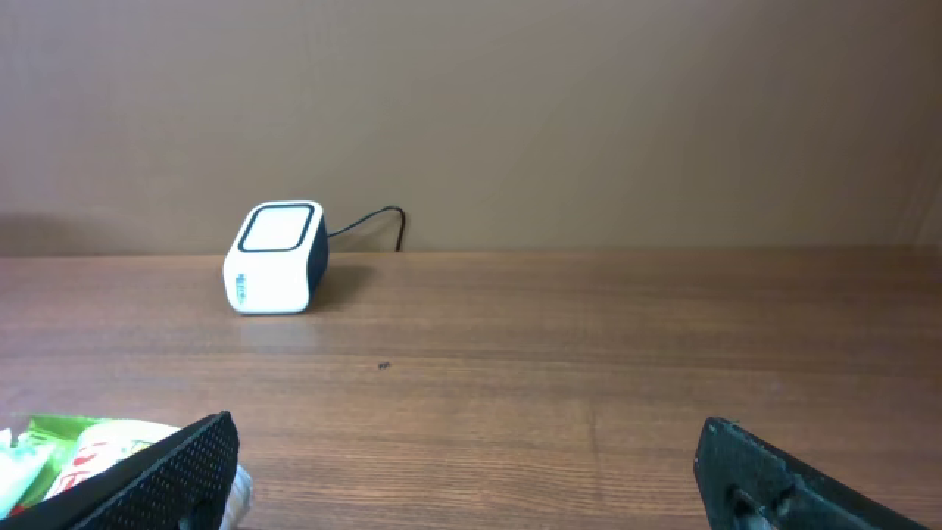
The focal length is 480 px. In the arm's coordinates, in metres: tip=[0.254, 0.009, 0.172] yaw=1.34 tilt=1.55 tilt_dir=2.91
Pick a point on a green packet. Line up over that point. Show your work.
Green packet: pixel (53, 429)
Where the gripper would land: below the image
Error right in the image ≈ -0.290 m
Error up in the image ≈ 0.172 m
Image right, in the arm's axes = (cos(yaw), sin(yaw)) = (cos(1.34), sin(1.34)) = (0.229, 0.973)
Image up, in the arm's axes = (-sin(yaw), cos(yaw)) = (-0.973, 0.229)
Move = error right × image right + error up × image up = -0.290 × (0.229, 0.973) + 0.172 × (-0.973, 0.229) = (-0.234, -0.243) m
Goal = tip + move = (0.254, 0.009) + (-0.234, -0.243) = (0.020, -0.234) m
Distance to move = √((-0.234)² + (-0.243)²) = 0.337 m
Lined up already (within 0.02 m)? 0.337 ≥ 0.02, so no
